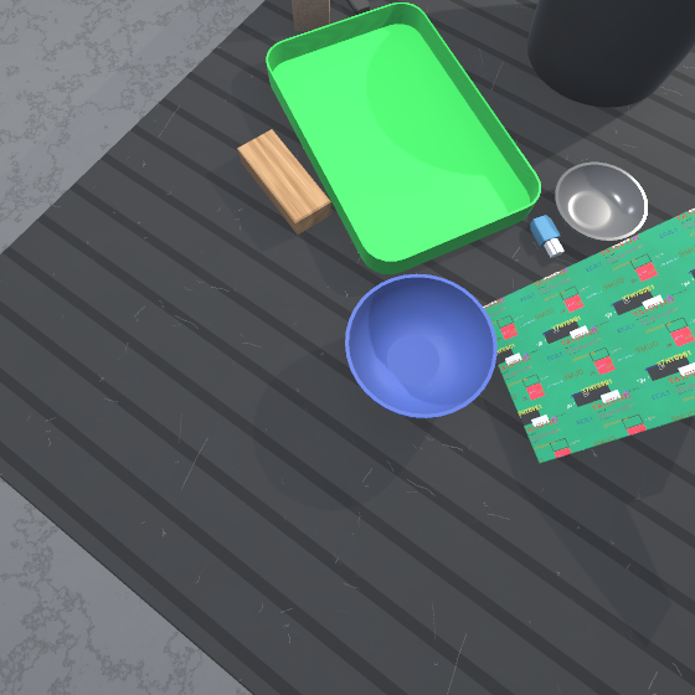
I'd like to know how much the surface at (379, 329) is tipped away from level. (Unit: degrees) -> 44 deg
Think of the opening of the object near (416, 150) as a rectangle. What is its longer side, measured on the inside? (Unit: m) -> 0.29 meters
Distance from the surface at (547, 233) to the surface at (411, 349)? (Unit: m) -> 0.18 meters
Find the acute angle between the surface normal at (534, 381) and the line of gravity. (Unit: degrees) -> 31 deg
